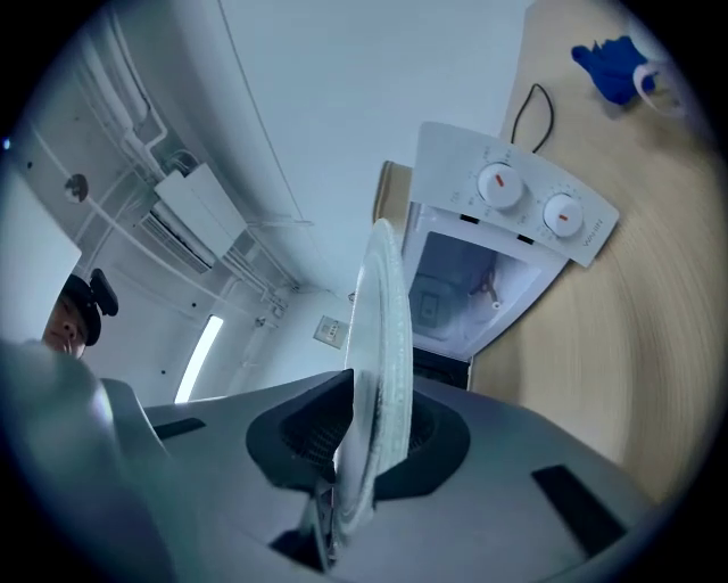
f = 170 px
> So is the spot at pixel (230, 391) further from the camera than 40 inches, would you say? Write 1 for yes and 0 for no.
1
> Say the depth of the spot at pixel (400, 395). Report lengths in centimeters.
~6.8 centimeters.
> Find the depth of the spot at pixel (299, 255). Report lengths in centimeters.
~230.6 centimeters.
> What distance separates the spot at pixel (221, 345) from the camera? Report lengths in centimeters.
~207.5 centimeters.
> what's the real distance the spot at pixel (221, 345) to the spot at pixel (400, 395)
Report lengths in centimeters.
~305.2 centimeters.
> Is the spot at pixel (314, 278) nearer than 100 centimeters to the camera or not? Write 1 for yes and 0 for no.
0
